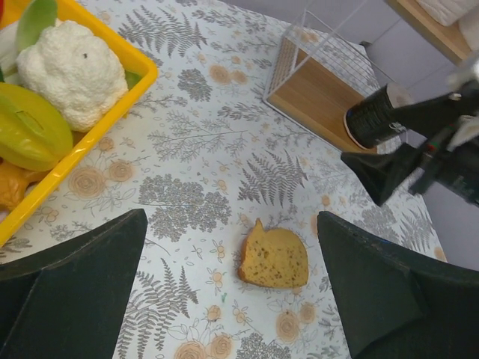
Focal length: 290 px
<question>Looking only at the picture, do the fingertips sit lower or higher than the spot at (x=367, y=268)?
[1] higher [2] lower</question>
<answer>[1]</answer>
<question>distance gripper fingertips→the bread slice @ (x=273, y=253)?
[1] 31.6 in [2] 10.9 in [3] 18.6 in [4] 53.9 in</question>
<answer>[2]</answer>
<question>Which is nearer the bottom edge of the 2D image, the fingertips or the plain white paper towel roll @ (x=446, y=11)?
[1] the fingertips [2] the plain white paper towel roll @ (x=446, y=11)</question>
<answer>[1]</answer>
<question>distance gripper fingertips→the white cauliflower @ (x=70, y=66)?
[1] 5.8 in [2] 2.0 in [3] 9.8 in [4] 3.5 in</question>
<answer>[3]</answer>
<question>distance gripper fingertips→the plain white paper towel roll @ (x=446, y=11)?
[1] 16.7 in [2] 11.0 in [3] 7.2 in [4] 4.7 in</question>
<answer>[1]</answer>
